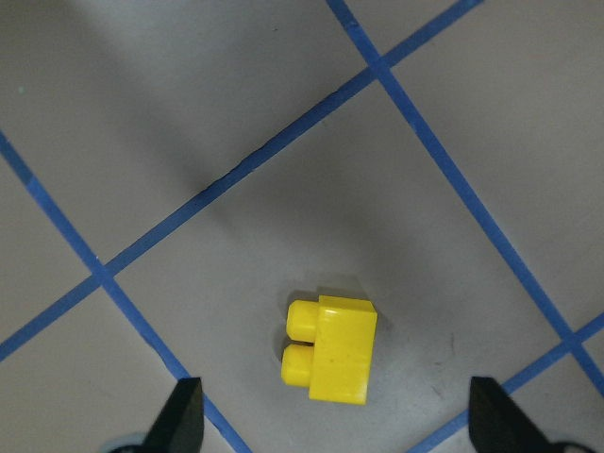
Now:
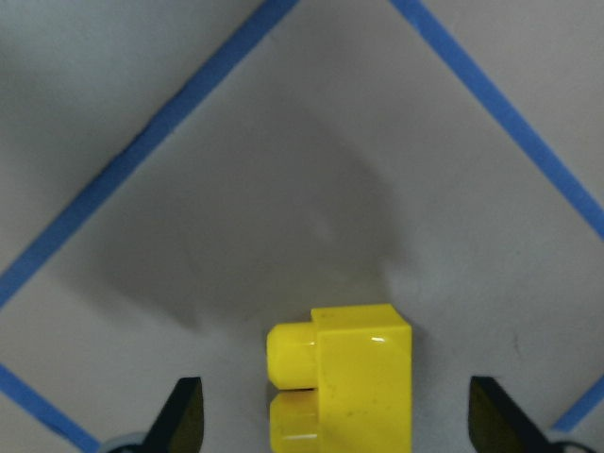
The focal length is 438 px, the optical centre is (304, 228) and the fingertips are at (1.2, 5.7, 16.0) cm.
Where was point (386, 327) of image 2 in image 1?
[361, 311]
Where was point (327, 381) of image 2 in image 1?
[321, 337]
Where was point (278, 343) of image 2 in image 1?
[295, 310]
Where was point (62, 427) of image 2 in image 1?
[153, 342]
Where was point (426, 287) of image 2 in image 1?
[395, 294]
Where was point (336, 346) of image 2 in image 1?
[329, 317]
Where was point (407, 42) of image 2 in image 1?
[406, 136]
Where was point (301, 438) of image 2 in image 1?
[300, 372]
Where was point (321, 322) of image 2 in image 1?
[323, 302]
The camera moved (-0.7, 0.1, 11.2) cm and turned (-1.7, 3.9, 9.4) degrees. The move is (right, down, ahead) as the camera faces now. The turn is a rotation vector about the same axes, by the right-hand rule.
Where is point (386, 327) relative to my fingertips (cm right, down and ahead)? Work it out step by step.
Match in image 1: (361, 311)
Lens distortion: small
Corrected for the turn = (361, 311) rotated by (1.7, -3.9, -9.4) degrees = (342, 289)
Disparity in x = 342 - 386 = -44 px
Pixels from centre = 342 - 304 = 38 px
Depth = (focal length * move right - pixels from centre * move ahead) / disparity = (438 * (-0.7) - 38 * 11.2) / (-44) = (-306.6 - 425.6) / (-44) = -732.2 / (-44) = 16.6 cm
Right of the camera = (x - centre x) * depth / focal length = (386 - 304) * 16.6 / 438 = 3.1 cm
Down from the camera = (y - centre y) * depth / focal length = (327 - 228) * 16.6 / 438 = 3.8 cm
From the fingertips = (right, down, depth) - fingertips = (3.1, 3.8, 16.6) - (1.2, 5.7, 16.0) = (1.9, -1.9, 0.6) cm
Would closing now pinch that exact spot? no
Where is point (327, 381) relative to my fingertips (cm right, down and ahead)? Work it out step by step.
Match in image 1: (321, 337)
Lens distortion: small
Corrected for the turn = (321, 337) rotated by (1.7, -3.9, -9.4) degrees = (308, 321)
Disparity in y = 321 - 381 = -60 px
Pixels from centre = 321 - 228 = 93 px
Depth = (focal length * move down - pixels from centre * move ahead) / disparity = (438 * 0.1 - 93 * 11.2) / (-60) = (43.8 - 1041.6) / (-60) = -997.8 / (-60) = 16.6 cm
Right of the camera = (x - centre x) * depth / focal length = (327 - 304) * 16.6 / 438 = 0.9 cm
Down from the camera = (y - centre y) * depth / focal length = (381 - 228) * 16.6 / 438 = 5.8 cm
From the fingertips = (right, down, depth) - fingertips = (0.9, 5.8, 16.6) - (1.2, 5.7, 16.0) = (-0.3, 0.1, 0.6) cm
Would closing now pinch that exact spot? maybe
